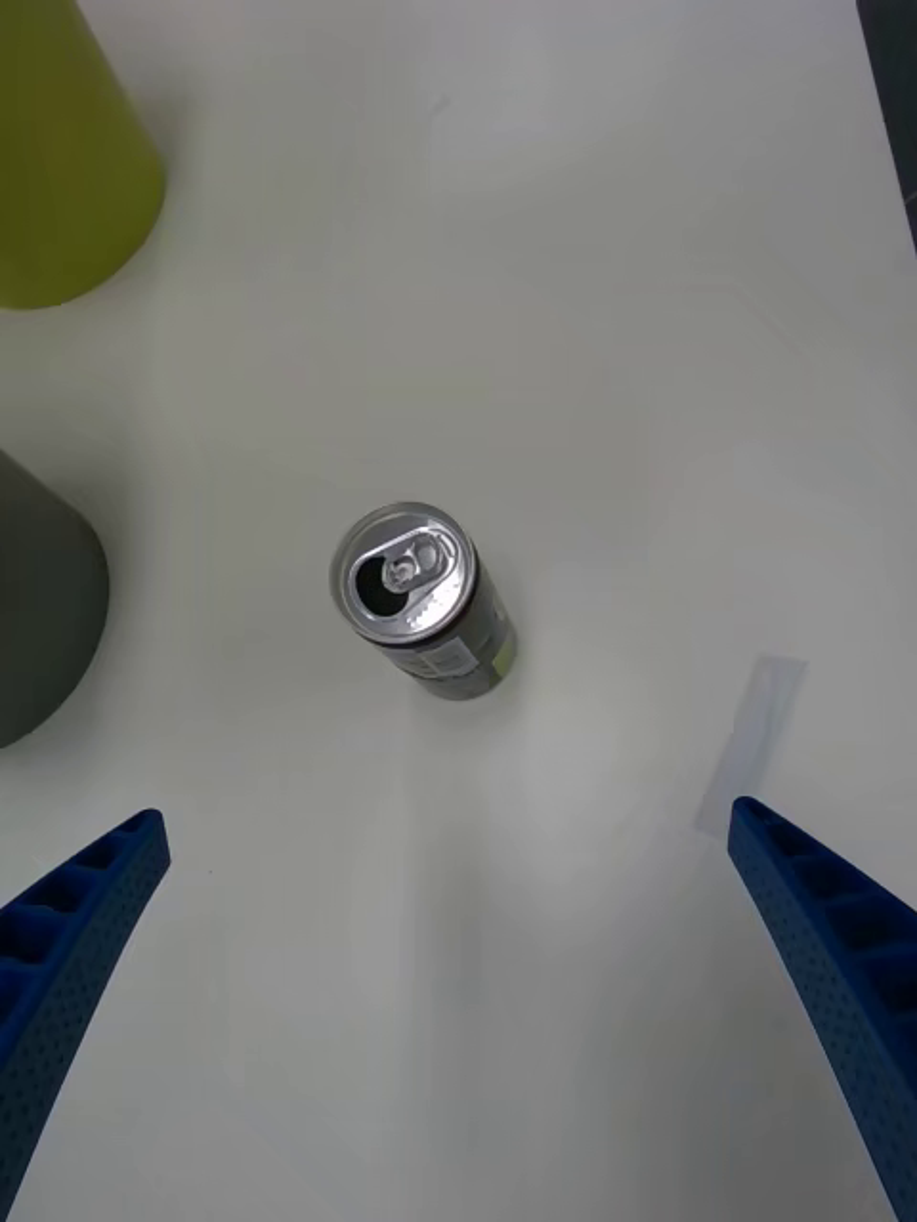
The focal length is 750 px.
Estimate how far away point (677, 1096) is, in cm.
28.8
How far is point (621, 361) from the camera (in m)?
0.384
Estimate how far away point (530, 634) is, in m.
0.352
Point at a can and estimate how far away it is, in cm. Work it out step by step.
Location: (419, 587)
Opposite edges: (380, 649), (476, 553)
Apparent span = √((476 - 380)² + (649 - 553)²) = 136 px
Actual span ≈ 4.7 cm
Distance = focal length · actual span / apparent span = 750 · 4.7 / 136 = 25.9 cm
